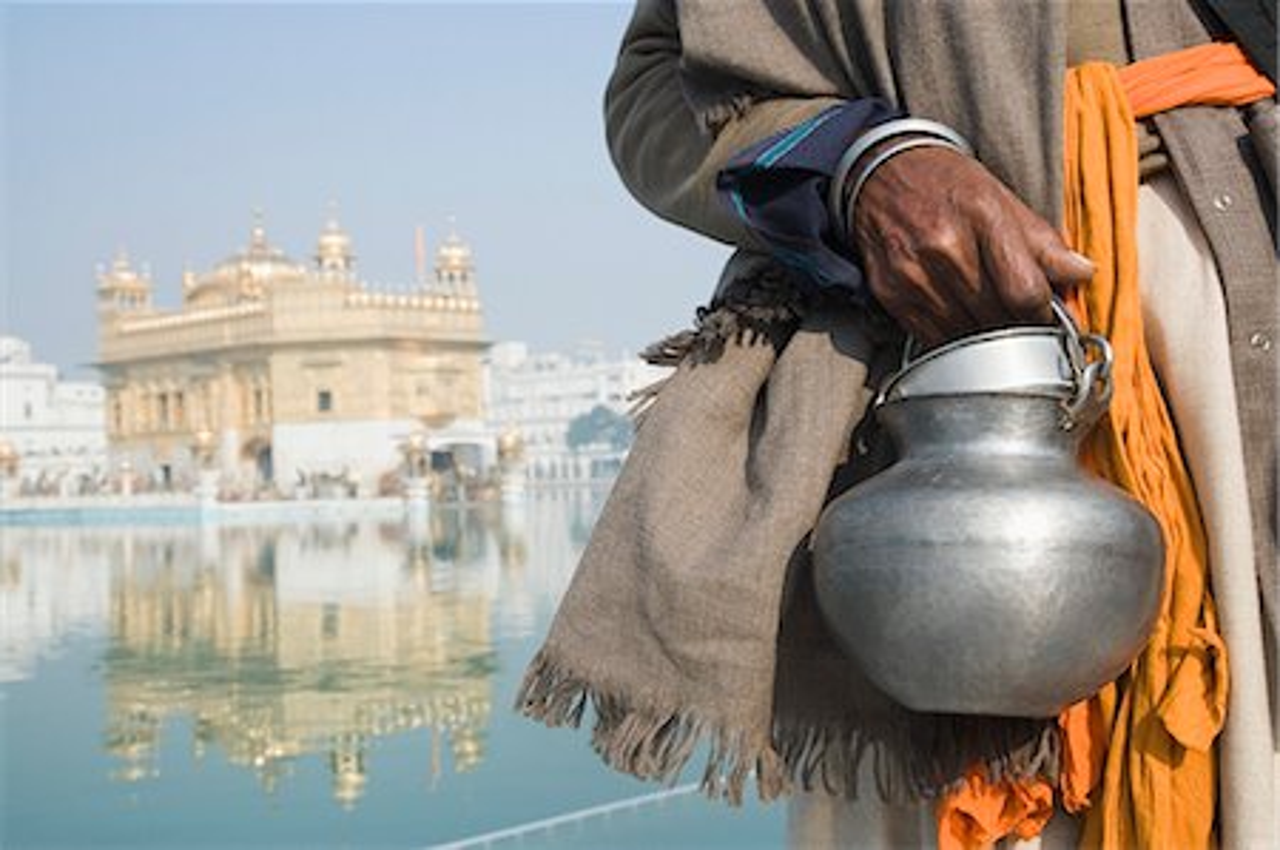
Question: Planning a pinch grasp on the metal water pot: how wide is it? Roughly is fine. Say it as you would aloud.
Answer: nineteen centimetres

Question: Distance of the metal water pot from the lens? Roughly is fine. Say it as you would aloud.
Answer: one hundred twenty-eight centimetres

